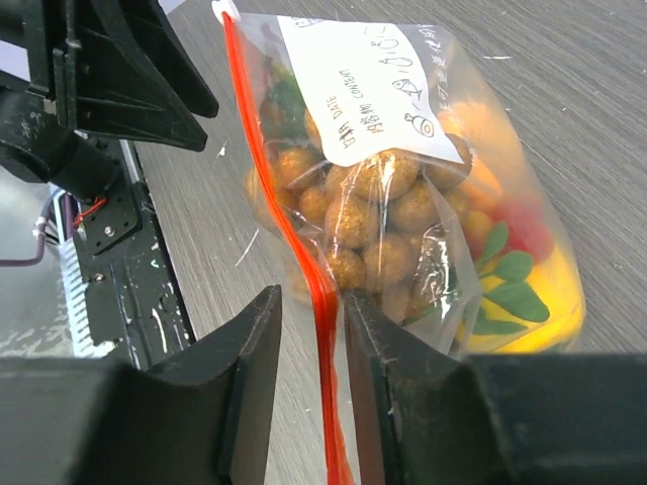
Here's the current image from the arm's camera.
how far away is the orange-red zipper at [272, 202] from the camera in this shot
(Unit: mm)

about 161 millimetres

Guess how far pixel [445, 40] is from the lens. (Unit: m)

about 0.190 metres

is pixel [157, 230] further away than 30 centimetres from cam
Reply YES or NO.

YES

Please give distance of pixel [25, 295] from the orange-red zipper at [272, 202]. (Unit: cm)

about 46.3 centimetres

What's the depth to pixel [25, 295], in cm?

about 47.3 centimetres

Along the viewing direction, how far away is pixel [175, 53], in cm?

about 27.0 centimetres

